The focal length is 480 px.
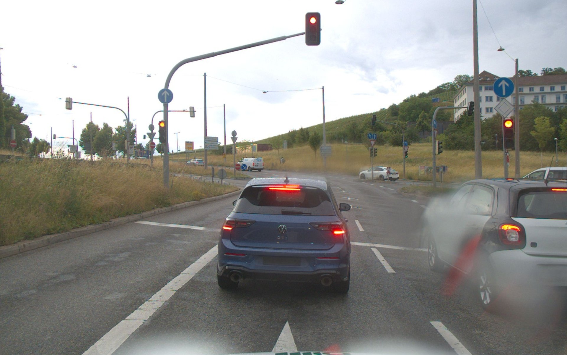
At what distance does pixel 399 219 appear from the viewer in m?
16.5

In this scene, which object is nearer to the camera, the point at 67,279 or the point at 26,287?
the point at 26,287

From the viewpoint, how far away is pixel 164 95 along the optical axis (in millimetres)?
18937

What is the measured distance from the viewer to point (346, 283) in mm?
6004

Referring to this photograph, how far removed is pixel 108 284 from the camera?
658cm

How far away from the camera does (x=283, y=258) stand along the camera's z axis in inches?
226

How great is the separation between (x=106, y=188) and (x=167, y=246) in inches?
206

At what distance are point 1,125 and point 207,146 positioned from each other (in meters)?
22.2

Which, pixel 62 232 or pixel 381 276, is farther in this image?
pixel 62 232

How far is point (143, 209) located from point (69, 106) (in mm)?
30621

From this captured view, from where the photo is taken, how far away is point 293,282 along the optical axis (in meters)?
5.64

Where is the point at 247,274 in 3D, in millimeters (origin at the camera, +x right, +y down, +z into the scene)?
(-474, 1119, 5632)

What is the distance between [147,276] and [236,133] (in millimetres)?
42241

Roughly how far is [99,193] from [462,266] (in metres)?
10.1

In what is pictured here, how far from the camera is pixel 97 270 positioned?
23.6ft

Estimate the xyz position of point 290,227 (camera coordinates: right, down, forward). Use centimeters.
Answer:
(3, 60, 575)

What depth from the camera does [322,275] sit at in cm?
565

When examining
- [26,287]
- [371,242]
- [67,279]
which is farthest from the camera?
[371,242]

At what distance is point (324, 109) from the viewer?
69118 mm

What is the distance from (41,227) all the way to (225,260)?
5.55m

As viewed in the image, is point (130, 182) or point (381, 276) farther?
point (130, 182)

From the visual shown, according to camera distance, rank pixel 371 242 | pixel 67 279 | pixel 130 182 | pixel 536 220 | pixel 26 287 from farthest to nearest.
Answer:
pixel 130 182 > pixel 371 242 > pixel 67 279 > pixel 26 287 > pixel 536 220

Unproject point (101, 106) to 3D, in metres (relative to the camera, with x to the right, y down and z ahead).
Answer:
(-16.53, -5.74, 42.19)
